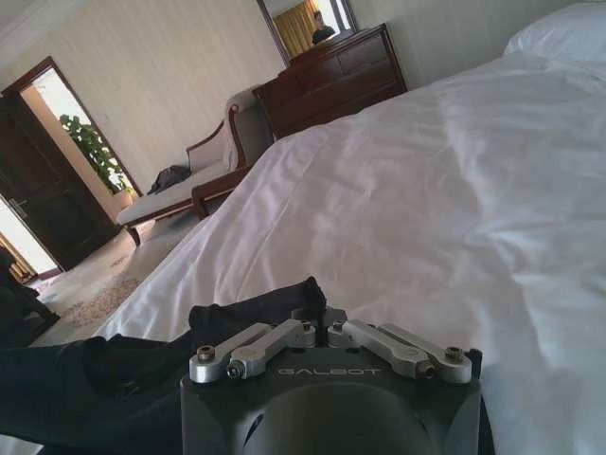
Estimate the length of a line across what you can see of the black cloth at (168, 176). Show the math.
Real size: about 44.3 cm
Endpoints: (151, 185), (187, 168)
Size in the image = sqrt((187 - 151)^2 + (185 - 168)^2) = 40 px
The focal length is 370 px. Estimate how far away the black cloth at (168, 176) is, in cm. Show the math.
Depth = focal length * real size / size in the image = 370 * 44.3 / 40 = 409.8 cm
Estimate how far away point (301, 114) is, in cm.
311.9
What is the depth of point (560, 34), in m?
0.978
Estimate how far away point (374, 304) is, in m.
0.464
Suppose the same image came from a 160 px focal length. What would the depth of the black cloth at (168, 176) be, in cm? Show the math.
Depth = focal length * real size / size in the image = 160 * 44.3 / 40 = 177.2 cm
